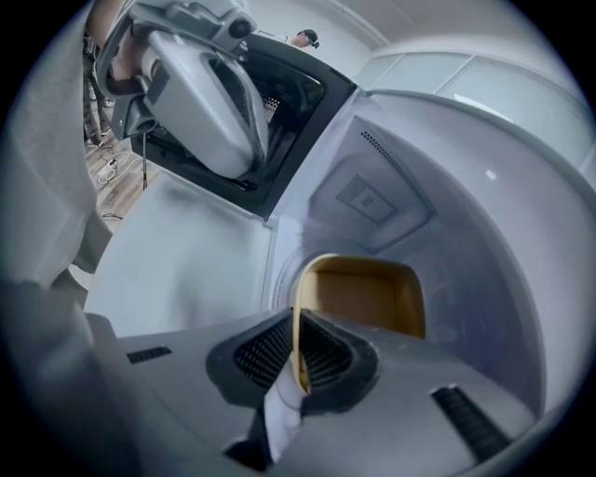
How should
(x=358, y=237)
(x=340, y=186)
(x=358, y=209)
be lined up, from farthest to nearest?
(x=358, y=237), (x=358, y=209), (x=340, y=186)

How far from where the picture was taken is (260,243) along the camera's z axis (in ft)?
0.784

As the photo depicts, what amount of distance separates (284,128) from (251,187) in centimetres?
10.3

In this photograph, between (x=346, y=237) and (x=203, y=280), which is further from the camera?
(x=346, y=237)

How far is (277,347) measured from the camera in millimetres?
84

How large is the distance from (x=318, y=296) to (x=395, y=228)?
0.241 m

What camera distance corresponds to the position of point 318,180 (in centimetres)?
17.8

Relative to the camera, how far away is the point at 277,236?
0.702 feet

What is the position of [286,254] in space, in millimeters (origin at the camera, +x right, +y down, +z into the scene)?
(-19, 24, 202)

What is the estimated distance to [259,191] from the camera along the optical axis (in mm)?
207

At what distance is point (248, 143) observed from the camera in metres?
0.063

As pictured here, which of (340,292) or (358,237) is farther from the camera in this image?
(358,237)

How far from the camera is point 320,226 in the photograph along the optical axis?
25.2 cm

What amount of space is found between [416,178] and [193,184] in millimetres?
371

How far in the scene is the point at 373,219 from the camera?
0.877 ft

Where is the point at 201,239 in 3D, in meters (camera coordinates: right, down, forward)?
(-0.151, 0.002, 0.190)

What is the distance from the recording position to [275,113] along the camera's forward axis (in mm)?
129

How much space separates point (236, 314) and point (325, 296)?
121mm

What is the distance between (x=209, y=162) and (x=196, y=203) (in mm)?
206

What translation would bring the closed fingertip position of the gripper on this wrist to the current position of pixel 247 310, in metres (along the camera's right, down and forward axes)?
(-0.065, 0.046, 0.068)

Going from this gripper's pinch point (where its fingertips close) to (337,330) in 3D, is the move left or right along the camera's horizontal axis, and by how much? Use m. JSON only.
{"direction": "right", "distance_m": 0.029}

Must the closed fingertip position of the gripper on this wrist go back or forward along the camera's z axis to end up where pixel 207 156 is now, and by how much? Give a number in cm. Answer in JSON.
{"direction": "back", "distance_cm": 4.9}

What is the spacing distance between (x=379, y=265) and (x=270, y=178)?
182 millimetres

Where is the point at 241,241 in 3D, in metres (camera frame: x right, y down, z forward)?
(-0.097, 0.005, 0.223)

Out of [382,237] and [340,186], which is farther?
[382,237]

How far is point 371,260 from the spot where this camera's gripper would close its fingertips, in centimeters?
9.4

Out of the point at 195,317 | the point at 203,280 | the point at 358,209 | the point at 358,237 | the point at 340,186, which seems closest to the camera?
the point at 195,317
